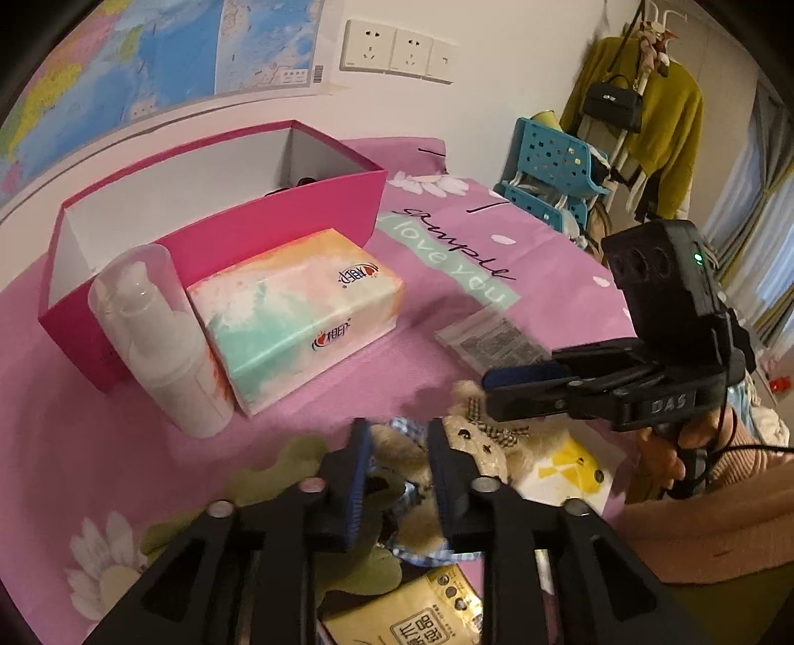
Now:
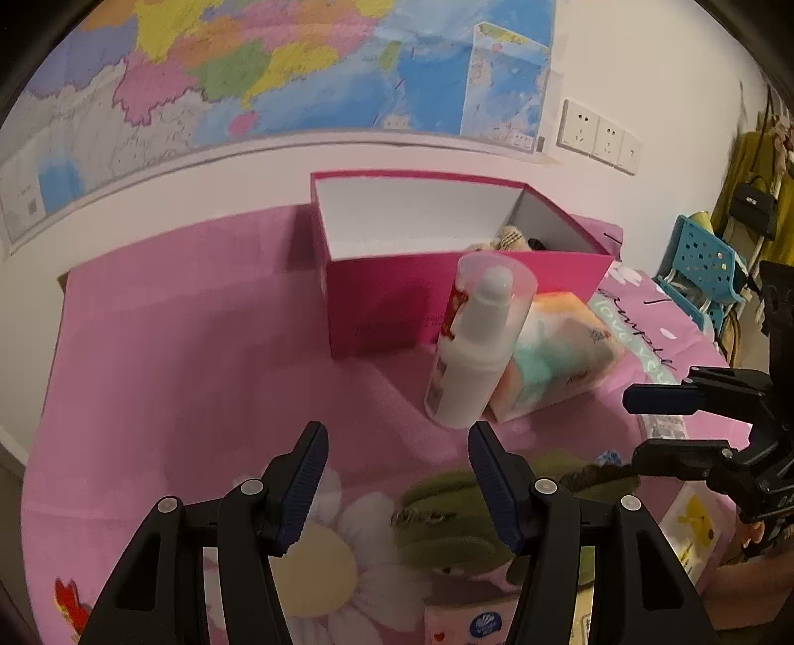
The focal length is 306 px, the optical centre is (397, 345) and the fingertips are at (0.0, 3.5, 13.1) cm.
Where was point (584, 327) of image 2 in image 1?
[333, 270]
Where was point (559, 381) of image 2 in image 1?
[290, 354]
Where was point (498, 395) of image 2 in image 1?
[233, 389]
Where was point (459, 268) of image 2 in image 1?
[96, 285]
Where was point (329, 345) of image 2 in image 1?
[92, 383]
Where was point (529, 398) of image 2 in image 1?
[259, 386]
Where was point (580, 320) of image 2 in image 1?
[330, 262]
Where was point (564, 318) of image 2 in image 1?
[304, 267]
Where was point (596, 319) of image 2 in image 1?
[361, 252]
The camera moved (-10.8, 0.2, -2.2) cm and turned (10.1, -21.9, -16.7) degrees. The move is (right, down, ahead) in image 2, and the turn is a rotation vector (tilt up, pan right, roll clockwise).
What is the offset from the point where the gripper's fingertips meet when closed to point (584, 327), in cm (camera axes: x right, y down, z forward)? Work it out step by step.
Match in image 1: (333, 270)
Lens distortion: too large to triangulate
Estimated depth ≈ 20.8 cm
Right of the camera ≈ 14.7 cm
Down from the camera ≈ -1.5 cm
From the fingertips = (right, down, depth) - fingertips = (14.7, -1.5, 20.8) - (0.0, 3.5, 13.1) = (14.7, -5.0, 7.7) cm
Between the fingers? no
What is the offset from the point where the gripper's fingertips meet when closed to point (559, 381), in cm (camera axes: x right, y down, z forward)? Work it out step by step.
Match in image 1: (290, 354)
Lens distortion: too large to triangulate
Estimated depth ≈ 18.8 cm
Right of the camera ≈ 11.1 cm
Down from the camera ≈ 2.4 cm
From the fingertips = (right, down, depth) - fingertips = (11.1, 2.4, 18.8) - (0.0, 3.5, 13.1) = (11.1, -1.1, 5.7) cm
Between the fingers? no
